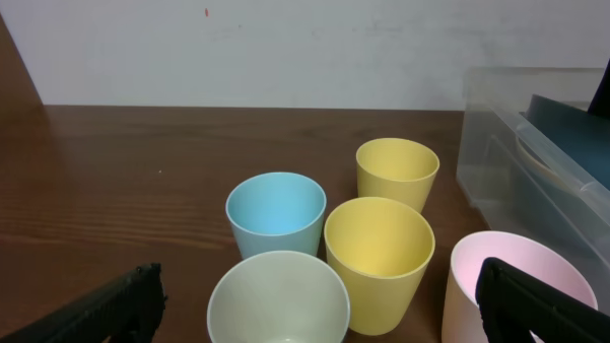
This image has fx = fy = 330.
* **claw tip to the pink cup located at column 513, row 248 distance:** 19cm
* **lateral correction for the container located at column 540, row 200:** right 17cm
